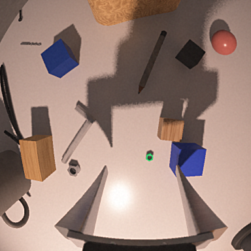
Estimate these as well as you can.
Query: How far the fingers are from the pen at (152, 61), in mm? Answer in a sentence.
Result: The Euclidean distance from the gripper fingertips to the pen at (152, 61) is 135 millimeters.
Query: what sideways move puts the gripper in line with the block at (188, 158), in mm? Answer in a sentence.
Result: The TCP must translate sideways to align with the block at (188, 158), by 55 millimeters to the right.
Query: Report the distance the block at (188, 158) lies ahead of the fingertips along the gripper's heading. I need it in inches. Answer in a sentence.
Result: Ignoring sideways offset, the block at (188, 158) is ahead of the fingertips along the tool axis by 0.3 inches.
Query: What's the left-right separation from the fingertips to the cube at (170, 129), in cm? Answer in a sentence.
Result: The left-right offset of the cube at (170, 129) with respect to the end effector is 3.4 centimeters to the right.
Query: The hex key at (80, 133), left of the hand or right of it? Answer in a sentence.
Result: Horizontally, the hex key at (80, 133) is offset from the gripper to the left.
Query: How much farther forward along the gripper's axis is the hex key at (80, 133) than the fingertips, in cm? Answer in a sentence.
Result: Only counting the approach direction, the hex key at (80, 133) is forward of the fingertip plane by 3.0 centimeters.
